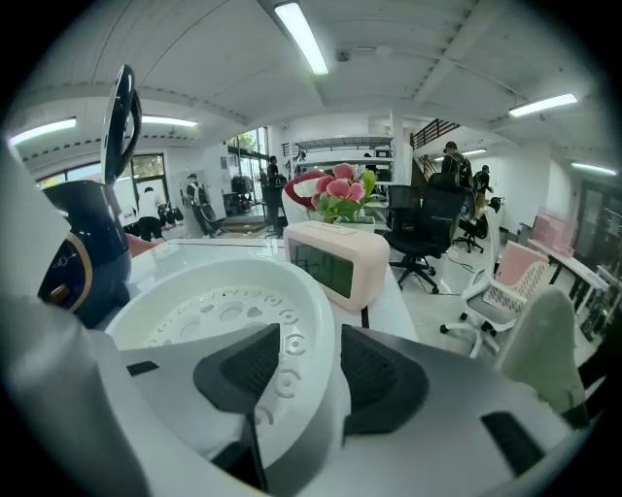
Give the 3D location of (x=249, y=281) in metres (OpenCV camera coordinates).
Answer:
(-0.066, 0.030, 0.150)

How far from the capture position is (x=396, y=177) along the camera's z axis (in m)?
2.400

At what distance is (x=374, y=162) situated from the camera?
2401 millimetres

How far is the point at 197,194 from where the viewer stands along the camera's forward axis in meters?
3.155

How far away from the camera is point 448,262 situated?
1696 millimetres

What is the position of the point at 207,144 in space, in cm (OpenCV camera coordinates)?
(-298.0, -315.4, 315.2)

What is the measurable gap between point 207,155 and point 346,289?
5.457m

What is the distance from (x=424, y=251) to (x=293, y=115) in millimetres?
3647

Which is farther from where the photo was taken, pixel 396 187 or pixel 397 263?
pixel 396 187

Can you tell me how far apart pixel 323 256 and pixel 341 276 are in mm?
30

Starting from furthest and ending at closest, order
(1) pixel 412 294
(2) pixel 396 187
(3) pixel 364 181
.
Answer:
(2) pixel 396 187, (1) pixel 412 294, (3) pixel 364 181

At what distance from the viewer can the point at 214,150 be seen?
361.5cm

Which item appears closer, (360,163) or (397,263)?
(397,263)

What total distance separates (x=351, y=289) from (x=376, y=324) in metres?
0.045

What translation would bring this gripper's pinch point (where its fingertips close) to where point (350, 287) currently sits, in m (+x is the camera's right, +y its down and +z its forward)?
(0.046, -0.019, 0.035)

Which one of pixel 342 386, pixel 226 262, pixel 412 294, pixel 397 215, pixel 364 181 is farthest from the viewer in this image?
pixel 397 215

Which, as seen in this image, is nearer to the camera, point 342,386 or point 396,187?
point 342,386

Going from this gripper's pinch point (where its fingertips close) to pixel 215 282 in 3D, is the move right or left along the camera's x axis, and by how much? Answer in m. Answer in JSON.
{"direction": "left", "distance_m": 0.102}

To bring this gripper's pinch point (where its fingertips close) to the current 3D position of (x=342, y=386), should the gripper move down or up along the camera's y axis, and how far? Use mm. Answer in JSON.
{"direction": "down", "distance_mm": 53}

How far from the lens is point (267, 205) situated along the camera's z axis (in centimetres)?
232.6

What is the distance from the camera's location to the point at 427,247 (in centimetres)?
114.4

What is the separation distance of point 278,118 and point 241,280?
13.209ft

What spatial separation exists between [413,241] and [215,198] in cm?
504.2

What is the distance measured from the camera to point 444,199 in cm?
109.8

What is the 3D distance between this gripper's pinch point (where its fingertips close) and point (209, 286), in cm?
11.9

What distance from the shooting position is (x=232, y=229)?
3.664 m

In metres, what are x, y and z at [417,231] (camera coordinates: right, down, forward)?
(1.191, -0.249, 1.447)
